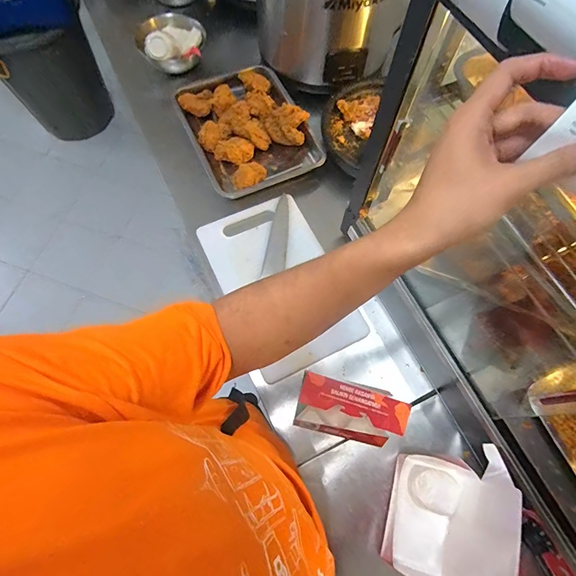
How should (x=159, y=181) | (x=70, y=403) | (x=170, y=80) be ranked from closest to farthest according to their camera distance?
(x=70, y=403) < (x=170, y=80) < (x=159, y=181)

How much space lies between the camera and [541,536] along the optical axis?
1.876ft

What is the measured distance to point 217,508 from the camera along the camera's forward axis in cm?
24.4

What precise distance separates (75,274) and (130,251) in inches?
10.99

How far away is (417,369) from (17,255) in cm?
177.7

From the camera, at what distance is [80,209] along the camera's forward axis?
1.732m

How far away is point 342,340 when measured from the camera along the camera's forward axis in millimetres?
764

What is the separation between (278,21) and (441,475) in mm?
1033

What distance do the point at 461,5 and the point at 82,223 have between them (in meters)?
1.819

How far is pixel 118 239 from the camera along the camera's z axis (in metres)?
1.768

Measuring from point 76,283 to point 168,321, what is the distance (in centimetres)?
169.9

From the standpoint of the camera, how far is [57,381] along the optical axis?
0.216 m

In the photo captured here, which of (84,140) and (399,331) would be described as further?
(84,140)

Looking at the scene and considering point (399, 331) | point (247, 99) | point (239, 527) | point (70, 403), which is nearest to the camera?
point (70, 403)

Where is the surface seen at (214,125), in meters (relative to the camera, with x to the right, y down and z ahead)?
(-0.183, -0.403, 0.906)

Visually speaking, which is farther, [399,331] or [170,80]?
[170,80]

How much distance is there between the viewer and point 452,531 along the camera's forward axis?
620 millimetres

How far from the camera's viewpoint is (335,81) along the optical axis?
0.932 meters

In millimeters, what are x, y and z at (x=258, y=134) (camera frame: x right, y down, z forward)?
(-71, -364, 864)

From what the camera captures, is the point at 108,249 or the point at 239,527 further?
the point at 108,249

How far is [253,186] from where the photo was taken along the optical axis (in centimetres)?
85.4

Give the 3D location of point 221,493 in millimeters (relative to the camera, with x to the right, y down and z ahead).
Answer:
(-47, 144, 255)

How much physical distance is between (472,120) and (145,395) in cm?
30.0
